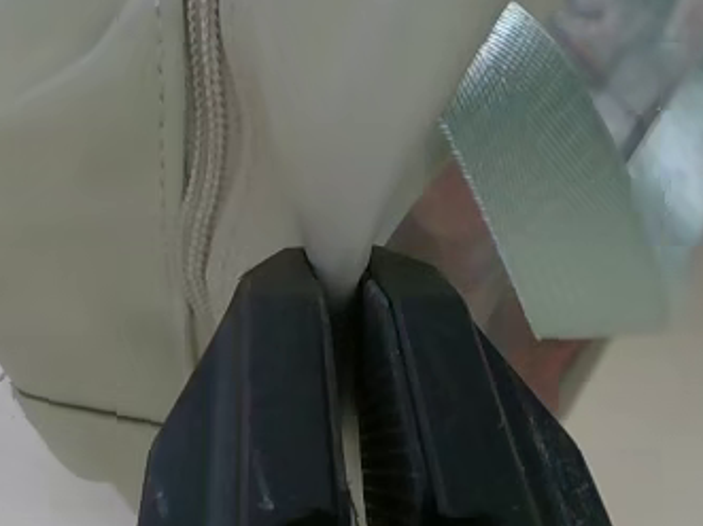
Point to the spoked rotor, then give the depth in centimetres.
I can't see the spoked rotor here.

Quick one: depth of the point at (x=230, y=11)? [centimetres] Answer in a sentence.
The camera is separated from the point at (x=230, y=11) by 10.2 cm.

Point to the pouch fabric, then give the depth in centimetres.
(x=340, y=251), 9.2 cm

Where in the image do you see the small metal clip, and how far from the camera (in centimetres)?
I can't see the small metal clip here.

